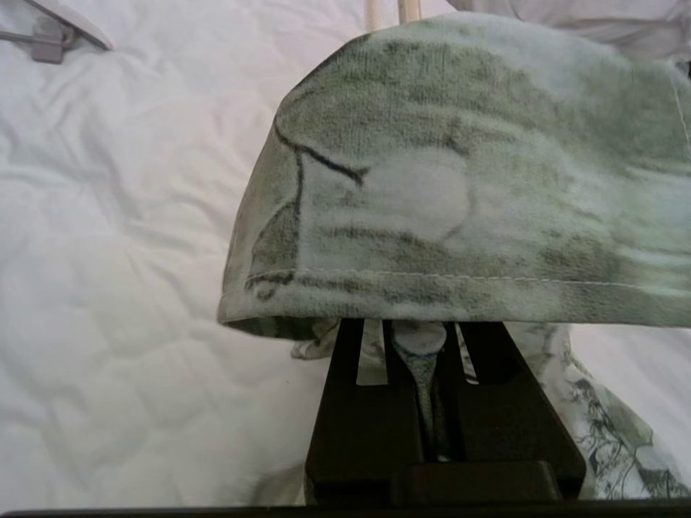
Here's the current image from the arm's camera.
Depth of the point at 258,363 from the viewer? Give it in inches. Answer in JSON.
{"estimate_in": 13.7}
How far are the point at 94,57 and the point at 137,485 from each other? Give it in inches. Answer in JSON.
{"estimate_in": 17.9}
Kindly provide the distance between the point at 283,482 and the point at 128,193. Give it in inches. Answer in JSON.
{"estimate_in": 11.1}
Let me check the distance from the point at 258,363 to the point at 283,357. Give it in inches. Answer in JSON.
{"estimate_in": 0.7}
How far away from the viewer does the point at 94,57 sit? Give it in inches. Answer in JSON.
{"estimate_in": 20.8}
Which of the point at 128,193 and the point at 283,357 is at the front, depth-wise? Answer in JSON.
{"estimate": "point at 283,357"}
